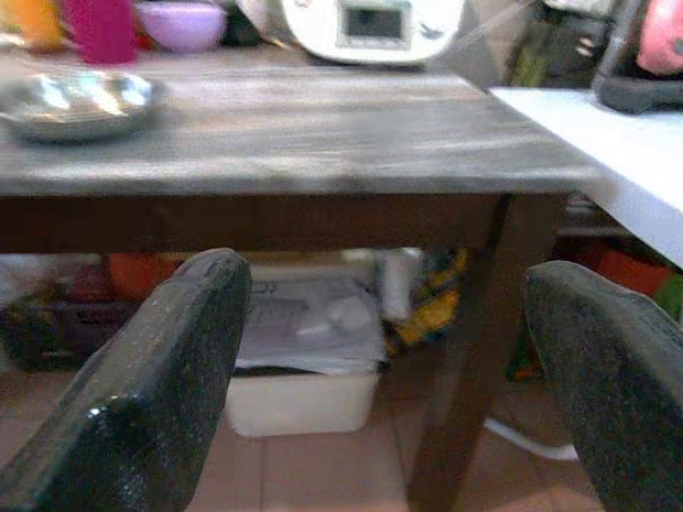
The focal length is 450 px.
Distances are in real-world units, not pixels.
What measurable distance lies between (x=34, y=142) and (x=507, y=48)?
0.932 m

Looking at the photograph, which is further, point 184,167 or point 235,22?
point 235,22

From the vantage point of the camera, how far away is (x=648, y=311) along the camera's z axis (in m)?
0.073

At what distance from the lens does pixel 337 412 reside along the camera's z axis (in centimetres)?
90.6

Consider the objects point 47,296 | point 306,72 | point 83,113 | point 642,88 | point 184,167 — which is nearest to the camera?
point 184,167

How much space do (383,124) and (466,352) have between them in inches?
10.98

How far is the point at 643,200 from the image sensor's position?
0.366 metres

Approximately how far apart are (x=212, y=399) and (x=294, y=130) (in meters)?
0.385

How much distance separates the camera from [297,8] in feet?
2.162

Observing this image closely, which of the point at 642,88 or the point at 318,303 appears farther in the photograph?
the point at 318,303

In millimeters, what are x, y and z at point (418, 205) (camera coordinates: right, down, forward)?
(66, -44, 386)

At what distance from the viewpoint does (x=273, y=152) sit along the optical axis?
381 millimetres

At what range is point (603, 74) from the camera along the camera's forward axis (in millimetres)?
664

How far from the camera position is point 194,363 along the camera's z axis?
2.72 inches

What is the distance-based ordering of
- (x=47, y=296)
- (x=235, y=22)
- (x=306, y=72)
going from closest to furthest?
1. (x=306, y=72)
2. (x=235, y=22)
3. (x=47, y=296)

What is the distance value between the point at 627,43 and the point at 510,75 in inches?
13.14

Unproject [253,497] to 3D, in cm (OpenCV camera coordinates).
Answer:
(-16.6, 45.7, 84.4)

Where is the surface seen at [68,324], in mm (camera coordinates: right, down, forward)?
(-621, 155, 1004)

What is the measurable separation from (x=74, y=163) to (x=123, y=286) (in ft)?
2.303

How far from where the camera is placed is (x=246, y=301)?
97 millimetres

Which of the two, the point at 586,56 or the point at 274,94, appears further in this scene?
the point at 586,56

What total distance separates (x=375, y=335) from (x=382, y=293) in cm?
13.0

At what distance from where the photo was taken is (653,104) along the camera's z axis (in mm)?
546
